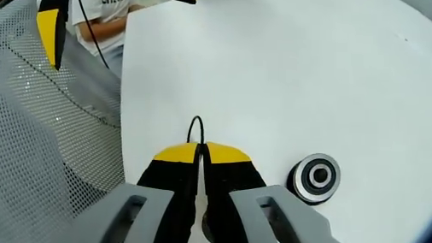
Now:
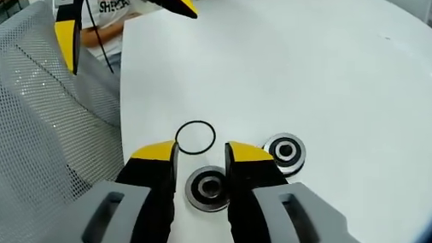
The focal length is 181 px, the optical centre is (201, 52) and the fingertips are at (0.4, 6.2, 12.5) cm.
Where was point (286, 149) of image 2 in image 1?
[321, 173]
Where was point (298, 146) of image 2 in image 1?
[333, 169]
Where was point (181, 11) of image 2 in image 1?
out of view
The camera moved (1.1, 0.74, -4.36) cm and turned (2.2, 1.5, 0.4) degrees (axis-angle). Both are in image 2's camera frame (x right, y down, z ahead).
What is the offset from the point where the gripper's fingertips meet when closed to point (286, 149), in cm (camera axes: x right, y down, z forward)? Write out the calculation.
Same point in image 1: (321, 173)
Lens distortion: too large to triangulate
Estimated depth ≈ 13.3 cm
Right of the camera ≈ 7.6 cm
Down from the camera ≈ 8.7 cm
Offset = (right, down, depth) − fingertips = (7.6, 8.7, 13.3) − (0.4, 6.2, 12.5) = (7.2, 2.5, 0.8) cm
Between the fingers? no
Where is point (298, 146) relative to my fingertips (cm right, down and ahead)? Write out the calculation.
Same point in image 1: (333, 169)
Lens distortion: too large to triangulate
Estimated depth ≈ 13.1 cm
Right of the camera ≈ 8.8 cm
Down from the camera ≈ 8.6 cm
Offset = (right, down, depth) − fingertips = (8.8, 8.6, 13.1) − (0.4, 6.2, 12.5) = (8.4, 2.4, 0.6) cm
Between the fingers? no
